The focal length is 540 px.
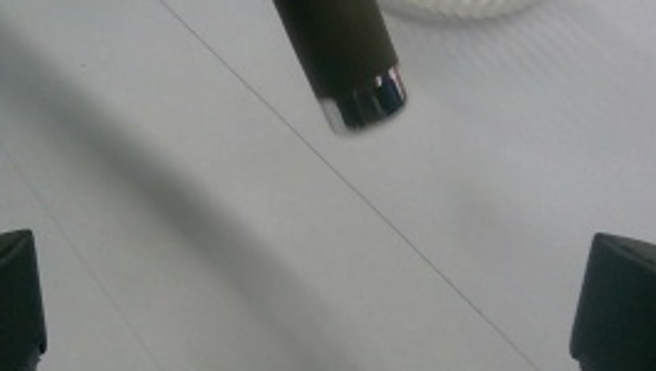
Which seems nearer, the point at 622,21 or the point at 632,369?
the point at 632,369

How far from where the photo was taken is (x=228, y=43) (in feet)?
0.758

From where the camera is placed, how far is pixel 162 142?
0.200 meters

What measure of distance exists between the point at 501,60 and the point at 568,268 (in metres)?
0.096

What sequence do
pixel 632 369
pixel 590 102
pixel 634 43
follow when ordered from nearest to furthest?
pixel 632 369 → pixel 590 102 → pixel 634 43

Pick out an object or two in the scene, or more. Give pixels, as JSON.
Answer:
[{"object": "brush", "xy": [340, 25]}]

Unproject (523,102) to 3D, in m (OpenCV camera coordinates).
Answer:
(0.079, -0.033, 0.235)

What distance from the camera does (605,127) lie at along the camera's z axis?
9.21 inches

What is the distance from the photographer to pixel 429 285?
18.6 cm

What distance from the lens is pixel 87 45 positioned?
22.0 centimetres

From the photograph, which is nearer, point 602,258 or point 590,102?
point 602,258

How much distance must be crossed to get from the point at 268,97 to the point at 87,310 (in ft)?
0.353

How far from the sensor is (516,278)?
0.192 m

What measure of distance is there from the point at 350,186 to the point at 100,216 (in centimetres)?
9.1

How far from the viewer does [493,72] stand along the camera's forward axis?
0.793 feet

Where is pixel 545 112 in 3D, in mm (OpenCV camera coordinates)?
(87, -29, 234)

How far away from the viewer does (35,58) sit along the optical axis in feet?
0.699
